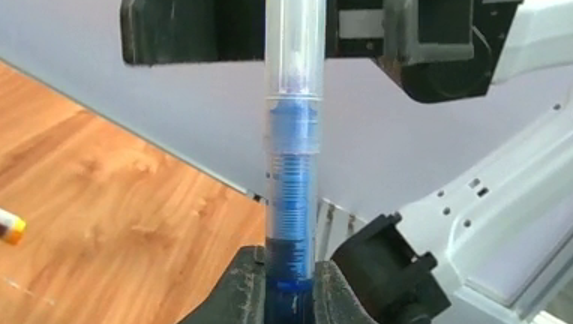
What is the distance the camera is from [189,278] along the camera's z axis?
57.7 centimetres

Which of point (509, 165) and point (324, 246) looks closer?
point (509, 165)

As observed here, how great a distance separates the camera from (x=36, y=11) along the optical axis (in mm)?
799

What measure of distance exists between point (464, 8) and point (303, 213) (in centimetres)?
10.1

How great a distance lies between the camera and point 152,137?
0.84 meters

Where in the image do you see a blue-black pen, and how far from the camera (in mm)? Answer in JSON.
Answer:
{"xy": [291, 273], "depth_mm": 121}

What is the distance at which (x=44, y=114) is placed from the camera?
686mm

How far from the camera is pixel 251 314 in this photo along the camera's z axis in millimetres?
103

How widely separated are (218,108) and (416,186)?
267mm

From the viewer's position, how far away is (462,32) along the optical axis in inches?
7.61

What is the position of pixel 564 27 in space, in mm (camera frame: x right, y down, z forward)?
(154, -74, 359)

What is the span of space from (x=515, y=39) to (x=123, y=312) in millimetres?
347

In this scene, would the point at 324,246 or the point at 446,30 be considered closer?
the point at 446,30

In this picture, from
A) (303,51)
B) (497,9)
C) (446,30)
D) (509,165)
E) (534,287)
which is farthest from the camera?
(534,287)

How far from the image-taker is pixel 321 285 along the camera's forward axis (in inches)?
4.61

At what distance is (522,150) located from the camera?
1.572 feet

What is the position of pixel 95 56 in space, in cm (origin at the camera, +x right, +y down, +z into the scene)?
(-23.9, -13.2, 81.7)

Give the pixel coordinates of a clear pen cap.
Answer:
(299, 2)

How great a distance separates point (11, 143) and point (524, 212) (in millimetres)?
461
